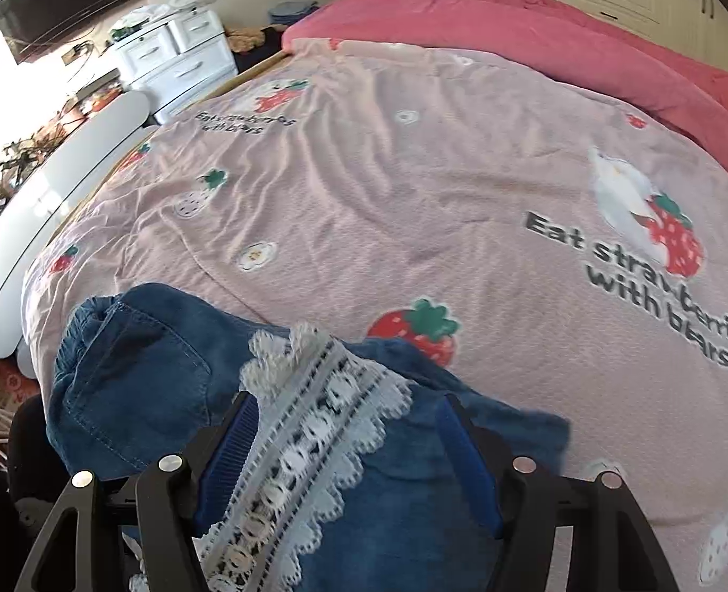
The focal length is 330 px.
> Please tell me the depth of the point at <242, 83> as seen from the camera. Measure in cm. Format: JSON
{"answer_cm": 63.0}
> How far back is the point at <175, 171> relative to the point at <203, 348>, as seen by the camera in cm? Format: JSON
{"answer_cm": 19.8}
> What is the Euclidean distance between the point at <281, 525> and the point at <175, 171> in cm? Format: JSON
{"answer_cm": 46.8}
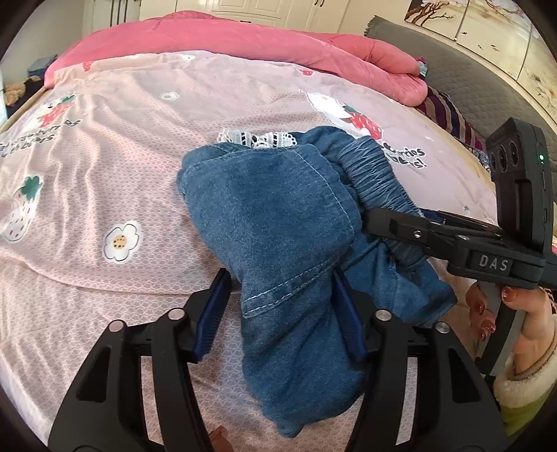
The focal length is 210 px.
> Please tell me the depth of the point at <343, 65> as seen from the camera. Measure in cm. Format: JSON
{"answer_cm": 53.1}
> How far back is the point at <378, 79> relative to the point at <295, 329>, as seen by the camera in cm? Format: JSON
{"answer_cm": 53.4}
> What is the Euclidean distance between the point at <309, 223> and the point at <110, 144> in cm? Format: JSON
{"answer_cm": 22.4}
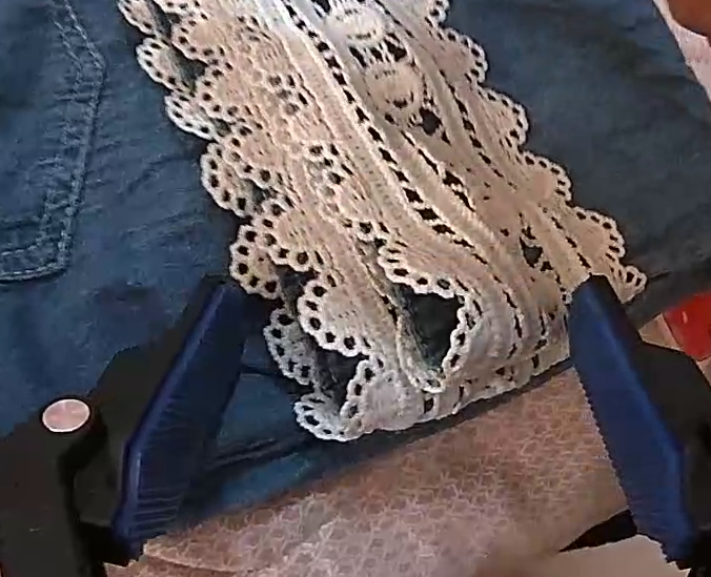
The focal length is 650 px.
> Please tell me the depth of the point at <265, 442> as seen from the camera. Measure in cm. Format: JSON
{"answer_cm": 13.1}
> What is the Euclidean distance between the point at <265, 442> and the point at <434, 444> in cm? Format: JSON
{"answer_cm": 4.9}
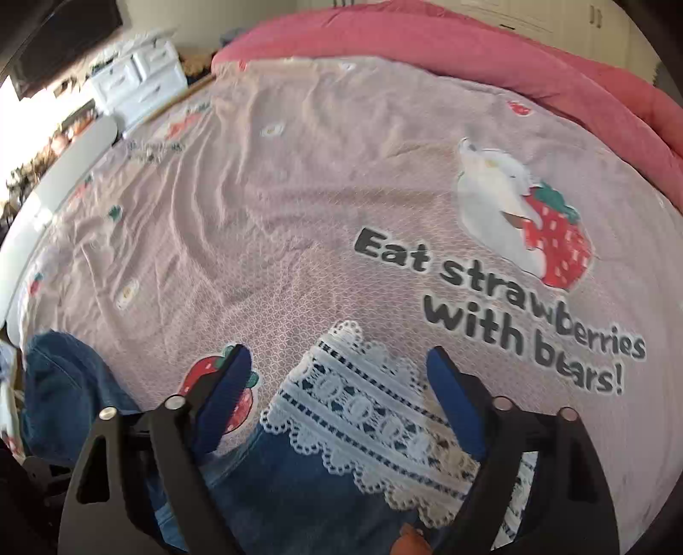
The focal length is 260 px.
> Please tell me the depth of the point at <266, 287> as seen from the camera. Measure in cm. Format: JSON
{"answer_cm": 18.1}
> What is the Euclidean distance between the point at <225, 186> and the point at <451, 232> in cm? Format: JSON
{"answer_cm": 22.1}
